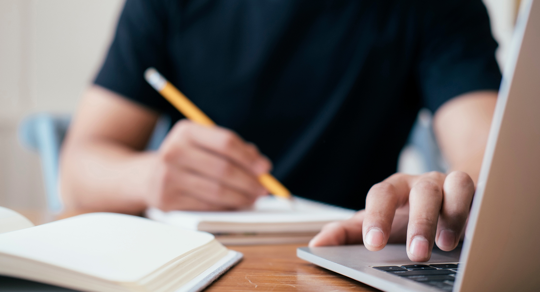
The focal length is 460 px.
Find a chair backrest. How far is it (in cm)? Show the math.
Location: (51, 145)
Edge pixels: (27, 147), (168, 129)
Size in pixels = sqrt((168 - 27)^2 + (147 - 129)^2) = 142 px
Actual size: about 23.2 cm
Depth = focal length * actual size / size in pixels = 460 * 23.2 / 142 = 75.2 cm
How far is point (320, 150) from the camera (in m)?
0.655
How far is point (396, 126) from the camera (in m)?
0.679
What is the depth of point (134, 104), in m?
0.636
